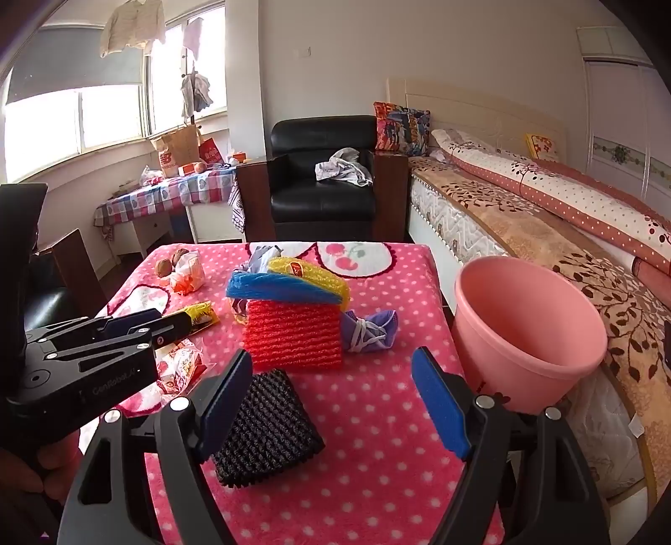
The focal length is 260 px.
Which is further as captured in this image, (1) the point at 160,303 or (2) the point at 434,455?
(1) the point at 160,303

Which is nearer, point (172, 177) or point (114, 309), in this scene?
point (114, 309)

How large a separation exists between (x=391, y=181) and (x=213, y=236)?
1.117 metres

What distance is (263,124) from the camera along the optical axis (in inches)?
62.90

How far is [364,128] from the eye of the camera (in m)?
1.500

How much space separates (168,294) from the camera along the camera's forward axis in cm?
33.9

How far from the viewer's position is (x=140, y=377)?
8.7cm

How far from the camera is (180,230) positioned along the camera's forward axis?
190.1cm

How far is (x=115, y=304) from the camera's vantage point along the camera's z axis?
0.313 meters

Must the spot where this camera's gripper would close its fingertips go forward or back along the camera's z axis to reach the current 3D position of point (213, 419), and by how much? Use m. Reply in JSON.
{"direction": "back", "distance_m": 0.060}

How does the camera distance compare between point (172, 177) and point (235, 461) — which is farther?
point (172, 177)

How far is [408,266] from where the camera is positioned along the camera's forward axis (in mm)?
360

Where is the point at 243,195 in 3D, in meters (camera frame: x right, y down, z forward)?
(-0.486, -0.487, 1.284)

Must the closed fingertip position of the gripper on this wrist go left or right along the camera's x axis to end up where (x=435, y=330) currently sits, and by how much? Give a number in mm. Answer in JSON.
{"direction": "right", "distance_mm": 104}

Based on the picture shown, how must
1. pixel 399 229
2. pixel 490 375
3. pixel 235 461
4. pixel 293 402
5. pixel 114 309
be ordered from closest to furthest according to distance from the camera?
pixel 235 461
pixel 293 402
pixel 490 375
pixel 114 309
pixel 399 229

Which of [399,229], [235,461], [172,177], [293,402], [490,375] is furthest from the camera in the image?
[172,177]

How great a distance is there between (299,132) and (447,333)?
1.750 meters

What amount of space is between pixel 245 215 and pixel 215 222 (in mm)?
244

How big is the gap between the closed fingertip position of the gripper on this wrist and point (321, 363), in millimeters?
95

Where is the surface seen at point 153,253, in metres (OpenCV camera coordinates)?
(-0.370, -0.065, 0.435)

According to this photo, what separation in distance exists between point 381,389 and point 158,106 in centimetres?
285.2

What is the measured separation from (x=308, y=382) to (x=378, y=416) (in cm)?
7.0

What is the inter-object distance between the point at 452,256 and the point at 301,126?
1393mm

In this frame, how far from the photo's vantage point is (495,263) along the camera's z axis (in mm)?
323

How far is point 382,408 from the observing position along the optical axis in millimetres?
191

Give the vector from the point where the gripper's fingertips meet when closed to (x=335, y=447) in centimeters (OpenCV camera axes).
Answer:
(0.0, 8.4, 3.5)

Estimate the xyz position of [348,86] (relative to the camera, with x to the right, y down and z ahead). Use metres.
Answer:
(0.111, -1.454, 1.479)
